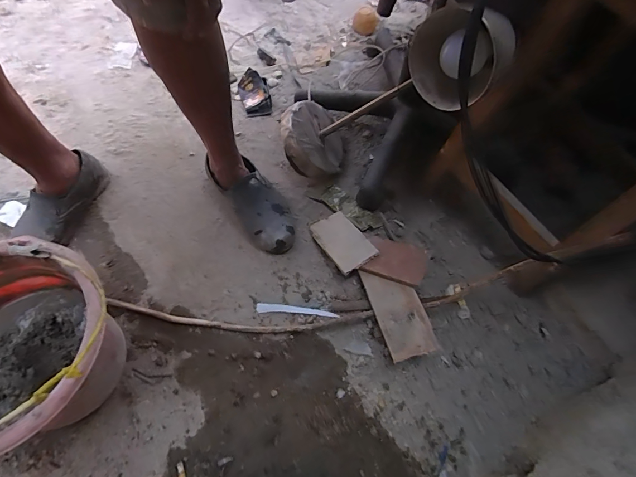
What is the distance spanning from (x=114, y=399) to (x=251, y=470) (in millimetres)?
250

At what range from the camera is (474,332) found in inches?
25.56

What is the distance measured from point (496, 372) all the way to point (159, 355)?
581 millimetres

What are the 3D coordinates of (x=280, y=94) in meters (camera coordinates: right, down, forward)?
(-0.094, -0.365, 0.910)

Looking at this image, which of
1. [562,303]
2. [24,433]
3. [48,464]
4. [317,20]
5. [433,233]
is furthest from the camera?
[317,20]

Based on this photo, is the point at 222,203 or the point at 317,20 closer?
the point at 222,203

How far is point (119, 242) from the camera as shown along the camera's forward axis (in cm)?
71.8

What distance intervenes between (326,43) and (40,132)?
734 mm

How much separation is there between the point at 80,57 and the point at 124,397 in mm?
880

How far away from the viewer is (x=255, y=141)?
0.858 meters

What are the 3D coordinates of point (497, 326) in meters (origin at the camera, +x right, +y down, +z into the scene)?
(0.325, 0.159, 0.652)

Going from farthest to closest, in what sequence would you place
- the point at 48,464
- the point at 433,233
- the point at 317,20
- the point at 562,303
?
the point at 317,20
the point at 433,233
the point at 562,303
the point at 48,464

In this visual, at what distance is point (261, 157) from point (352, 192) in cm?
23.5

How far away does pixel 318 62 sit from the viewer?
0.967 meters

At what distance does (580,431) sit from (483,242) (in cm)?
34.1

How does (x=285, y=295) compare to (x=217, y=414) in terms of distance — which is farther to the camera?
(x=285, y=295)

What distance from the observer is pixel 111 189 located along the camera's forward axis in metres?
0.772

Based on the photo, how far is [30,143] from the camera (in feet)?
1.918

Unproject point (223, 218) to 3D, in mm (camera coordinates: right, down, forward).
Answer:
(-197, -43, 753)

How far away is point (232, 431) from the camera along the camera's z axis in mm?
569

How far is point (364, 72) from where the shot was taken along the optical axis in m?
0.915

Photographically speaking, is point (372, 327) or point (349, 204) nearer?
point (372, 327)

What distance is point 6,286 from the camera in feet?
1.725
